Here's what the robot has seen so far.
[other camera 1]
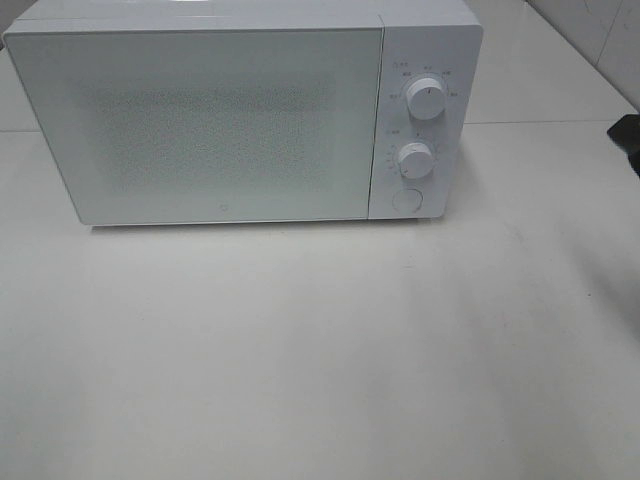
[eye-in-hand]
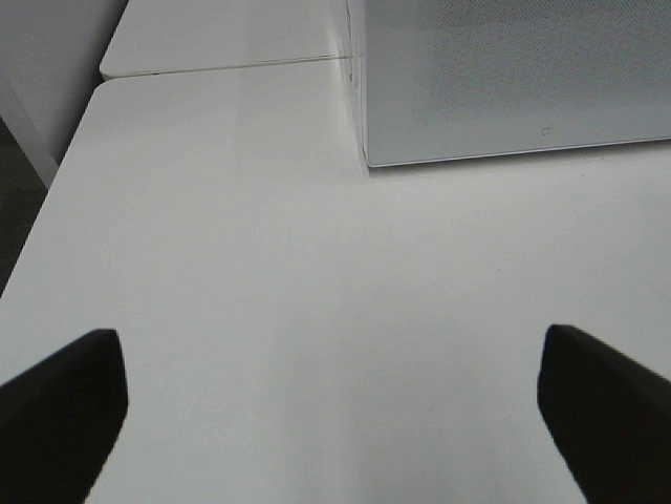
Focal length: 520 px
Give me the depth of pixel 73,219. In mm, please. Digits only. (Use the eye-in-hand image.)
523

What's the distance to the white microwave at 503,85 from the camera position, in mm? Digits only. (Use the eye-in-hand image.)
449

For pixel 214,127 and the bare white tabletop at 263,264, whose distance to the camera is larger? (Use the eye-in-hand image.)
pixel 214,127

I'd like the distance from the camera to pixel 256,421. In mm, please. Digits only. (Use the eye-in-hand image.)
371

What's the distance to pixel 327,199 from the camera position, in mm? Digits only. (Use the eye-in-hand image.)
510

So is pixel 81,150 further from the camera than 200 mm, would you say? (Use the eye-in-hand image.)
yes

